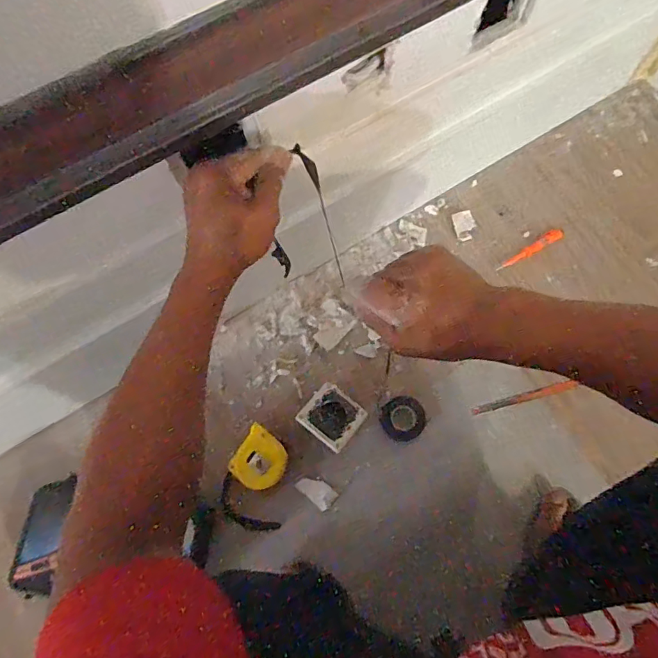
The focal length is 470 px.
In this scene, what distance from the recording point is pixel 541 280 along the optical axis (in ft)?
2.51

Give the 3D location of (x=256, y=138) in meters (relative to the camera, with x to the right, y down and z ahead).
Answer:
(-0.073, -0.191, 0.465)

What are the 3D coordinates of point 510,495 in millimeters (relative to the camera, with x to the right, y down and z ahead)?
(267, 244, 684)

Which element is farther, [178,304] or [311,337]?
[311,337]

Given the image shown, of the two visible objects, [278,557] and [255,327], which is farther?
[255,327]

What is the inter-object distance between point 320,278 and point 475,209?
296mm

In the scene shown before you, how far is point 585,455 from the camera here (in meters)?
0.70

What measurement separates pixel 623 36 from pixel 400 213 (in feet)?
1.55

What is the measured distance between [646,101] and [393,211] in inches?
20.29

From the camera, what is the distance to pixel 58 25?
1.284 ft

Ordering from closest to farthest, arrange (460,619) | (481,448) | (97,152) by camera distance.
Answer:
(97,152) < (460,619) < (481,448)

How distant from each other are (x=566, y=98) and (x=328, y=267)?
53.9cm

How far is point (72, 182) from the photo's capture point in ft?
1.44

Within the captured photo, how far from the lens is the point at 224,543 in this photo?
0.64 metres

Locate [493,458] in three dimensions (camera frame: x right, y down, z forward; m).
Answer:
(0.246, 0.194, 0.700)

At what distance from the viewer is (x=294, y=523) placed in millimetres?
676

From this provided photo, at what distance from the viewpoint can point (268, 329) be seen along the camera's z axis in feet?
2.50

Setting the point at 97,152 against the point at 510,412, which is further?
the point at 510,412

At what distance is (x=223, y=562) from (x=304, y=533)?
11.7cm

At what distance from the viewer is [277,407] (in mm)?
727

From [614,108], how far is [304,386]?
2.508 feet

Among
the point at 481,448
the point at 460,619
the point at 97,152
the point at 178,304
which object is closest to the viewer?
the point at 178,304

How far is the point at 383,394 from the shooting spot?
2.377 ft
